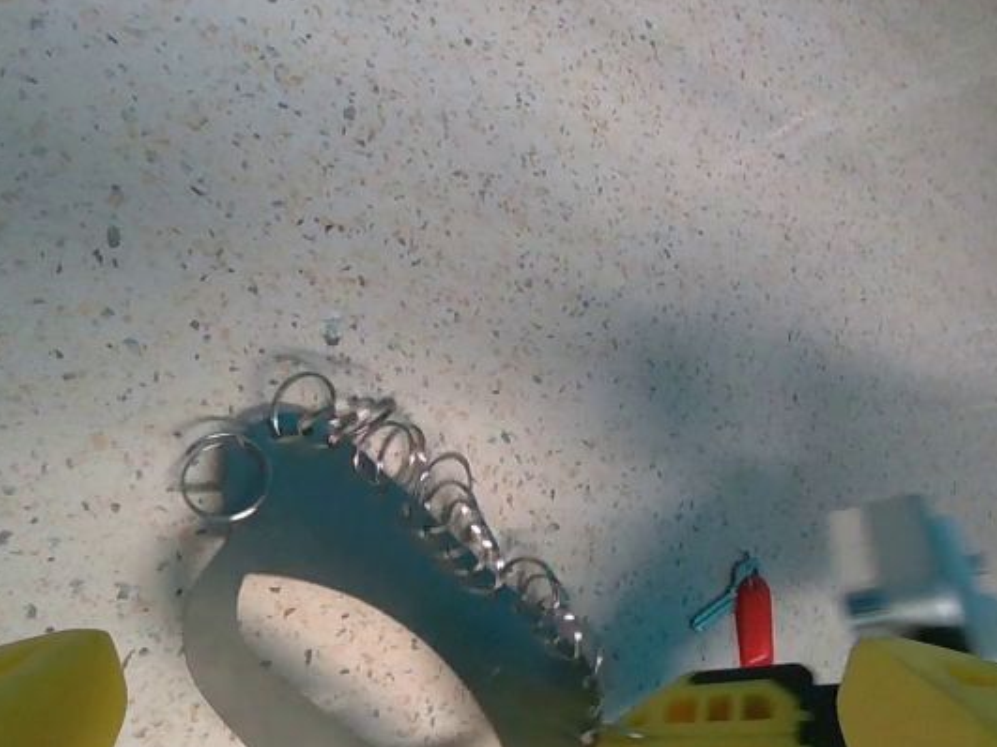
The along-axis distance from the fingertips to the red key at (751, 616) works out to 18cm.
The side-to-side move that centers the gripper on the red key at (751, 616) is 12cm to the right.
